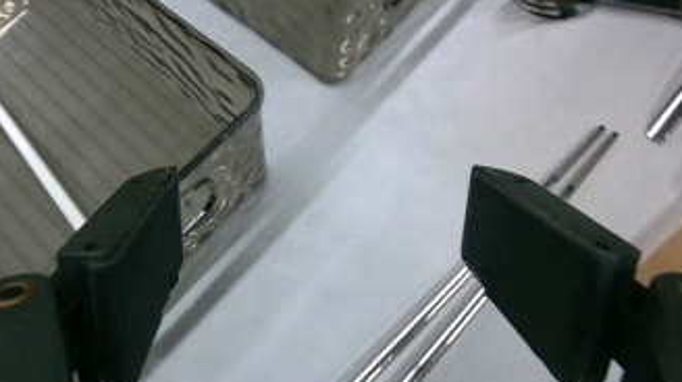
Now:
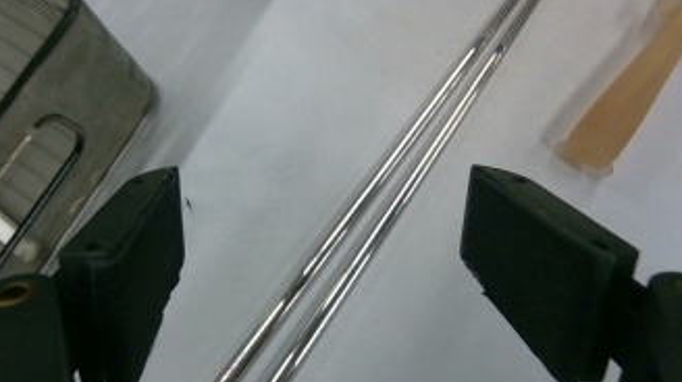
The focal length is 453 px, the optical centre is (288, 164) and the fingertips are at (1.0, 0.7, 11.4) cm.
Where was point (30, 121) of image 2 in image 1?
[193, 183]
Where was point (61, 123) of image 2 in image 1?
[208, 187]
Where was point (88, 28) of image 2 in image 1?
[257, 117]
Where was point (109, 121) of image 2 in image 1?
[232, 191]
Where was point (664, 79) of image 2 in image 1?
out of view
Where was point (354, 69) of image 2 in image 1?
[440, 183]
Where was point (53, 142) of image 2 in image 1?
[197, 202]
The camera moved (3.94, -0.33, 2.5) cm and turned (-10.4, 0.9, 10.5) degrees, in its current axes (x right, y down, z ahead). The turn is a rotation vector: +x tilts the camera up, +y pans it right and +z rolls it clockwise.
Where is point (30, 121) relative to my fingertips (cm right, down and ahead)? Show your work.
In image 1: (193, 183)
Lens distortion: small
With the camera's turn undone = (193, 183) rotated by (10.4, -0.9, -10.5) degrees = (183, 119)
Shift in x = 183 - 30 = 153 px
Pixels from centre = 183 - 288 = -105 px
Depth = (focal length * move right - pixels from centre * move ahead) / shift = (453 * 3.94 - (-105) * 2.5) / 153 = (1784.82 - (-262.5)) / 153 = 2047.32 / 153 = 13.4 cm
Right of the camera = (x - centre x) * depth / focal length = (30 - 288) * 13.4 / 453 = -7.6 cm
Down from the camera = (y - centre y) * depth / focal length = (121 - 164) * 13.4 / 453 = -1.3 cm
Offset = (right, down, depth) - fingertips = (-7.6, -1.3, 13.4) - (1.0, 0.7, 11.4) = (-8.6, -2.0, 2.0) cm
Is that point where the fingertips would close? no
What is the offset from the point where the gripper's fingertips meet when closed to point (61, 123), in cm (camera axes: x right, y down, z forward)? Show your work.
In image 1: (208, 187)
Lens distortion: small
With the camera's turn undone = (208, 187) rotated by (10.4, -0.9, -10.5) degrees = (198, 120)
Shift in x = 198 - 61 = 137 px
Pixels from centre = 198 - 288 = -90 px
Depth = (focal length * move right - pixels from centre * move ahead) / shift = (453 * 3.94 - (-90) * 2.5) / 137 = (1784.82 - (-225)) / 137 = 2009.82 / 137 = 14.7 cm
Right of the camera = (x - centre x) * depth / focal length = (61 - 288) * 14.7 / 453 = -7.4 cm
Down from the camera = (y - centre y) * depth / focal length = (123 - 164) * 14.7 / 453 = -1.3 cm
Offset = (right, down, depth) - fingertips = (-7.4, -1.3, 14.7) - (1.0, 0.7, 11.4) = (-8.4, -2.0, 3.3) cm
Is that point where the fingertips would close? no
